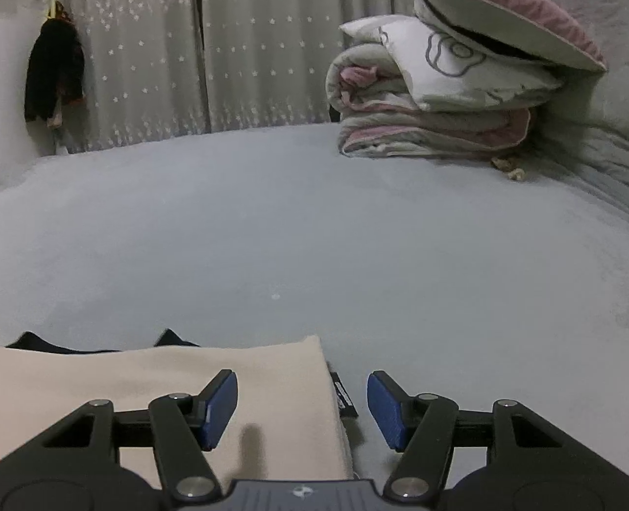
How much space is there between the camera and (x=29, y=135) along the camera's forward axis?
1.950 meters

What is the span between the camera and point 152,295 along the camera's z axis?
0.323 meters

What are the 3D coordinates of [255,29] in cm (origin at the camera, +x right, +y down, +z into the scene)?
(-35.9, -146.5, 200.5)

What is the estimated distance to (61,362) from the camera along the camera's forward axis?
213mm

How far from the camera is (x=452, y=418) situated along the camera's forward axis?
0.262 feet

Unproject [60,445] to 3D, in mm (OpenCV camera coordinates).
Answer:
(-57, 41, 59)

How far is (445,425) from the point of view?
0.077 m

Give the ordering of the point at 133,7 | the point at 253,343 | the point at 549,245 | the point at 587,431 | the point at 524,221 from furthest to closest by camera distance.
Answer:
1. the point at 133,7
2. the point at 524,221
3. the point at 549,245
4. the point at 253,343
5. the point at 587,431

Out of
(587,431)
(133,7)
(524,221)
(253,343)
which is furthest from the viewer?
(133,7)

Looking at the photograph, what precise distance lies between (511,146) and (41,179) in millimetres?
1434

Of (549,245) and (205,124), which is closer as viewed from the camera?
(549,245)

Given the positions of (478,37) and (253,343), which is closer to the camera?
(253,343)

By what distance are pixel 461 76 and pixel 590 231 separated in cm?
42.5

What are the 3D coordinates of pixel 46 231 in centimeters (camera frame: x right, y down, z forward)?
(-47.0, -5.5, 51.8)

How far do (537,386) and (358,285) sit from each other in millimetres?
177

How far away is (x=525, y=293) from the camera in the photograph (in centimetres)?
29.9

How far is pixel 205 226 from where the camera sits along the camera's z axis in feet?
1.535

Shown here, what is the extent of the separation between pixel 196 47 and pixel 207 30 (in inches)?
5.46

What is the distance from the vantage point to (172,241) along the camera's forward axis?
1.422 ft

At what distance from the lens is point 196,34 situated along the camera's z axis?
6.569 ft

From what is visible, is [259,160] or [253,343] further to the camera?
[259,160]

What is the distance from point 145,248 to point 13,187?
3.574ft

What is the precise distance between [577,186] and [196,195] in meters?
0.707
